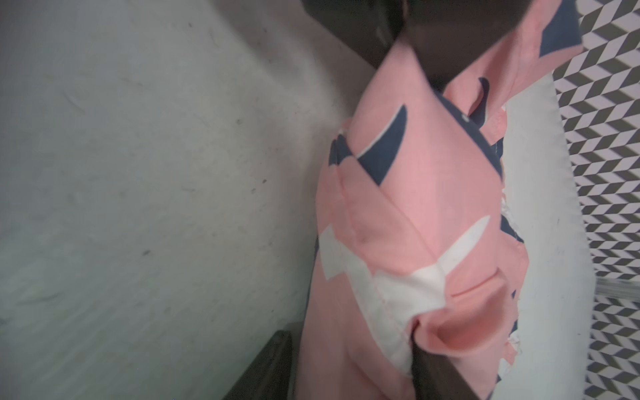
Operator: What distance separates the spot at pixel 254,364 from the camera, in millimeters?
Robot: That's 74 mm.
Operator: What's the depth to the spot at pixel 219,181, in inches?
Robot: That's 3.5 in.
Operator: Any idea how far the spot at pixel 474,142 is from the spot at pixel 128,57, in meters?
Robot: Looks like 0.122 m.
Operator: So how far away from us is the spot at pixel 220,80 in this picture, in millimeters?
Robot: It's roughly 89 mm from the lens.
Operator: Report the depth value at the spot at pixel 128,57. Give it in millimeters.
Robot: The depth is 74 mm.
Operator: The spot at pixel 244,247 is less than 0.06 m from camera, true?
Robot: no
